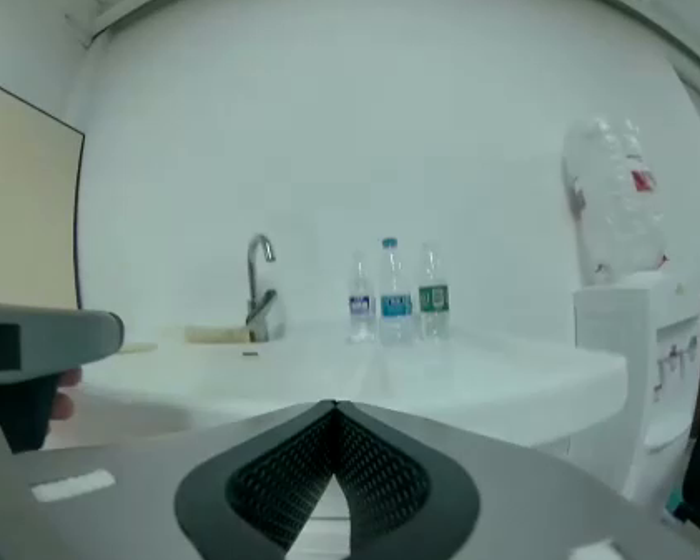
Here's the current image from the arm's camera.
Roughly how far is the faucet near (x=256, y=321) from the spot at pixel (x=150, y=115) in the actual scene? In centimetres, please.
approx. 98.4 cm
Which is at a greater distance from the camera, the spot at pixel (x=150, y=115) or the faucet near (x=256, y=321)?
the spot at pixel (x=150, y=115)
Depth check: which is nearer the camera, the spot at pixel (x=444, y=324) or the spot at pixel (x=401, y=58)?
the spot at pixel (x=444, y=324)
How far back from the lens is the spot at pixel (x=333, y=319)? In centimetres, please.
approx. 65.1 cm
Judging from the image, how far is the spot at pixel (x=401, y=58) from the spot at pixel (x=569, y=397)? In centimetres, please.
approx. 101.7 cm
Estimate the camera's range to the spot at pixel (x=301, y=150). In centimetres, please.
approx. 69.3 cm
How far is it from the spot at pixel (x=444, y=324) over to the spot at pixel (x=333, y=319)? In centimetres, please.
approx. 28.2 cm
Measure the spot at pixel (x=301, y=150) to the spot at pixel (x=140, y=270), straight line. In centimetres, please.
approx. 66.4 cm
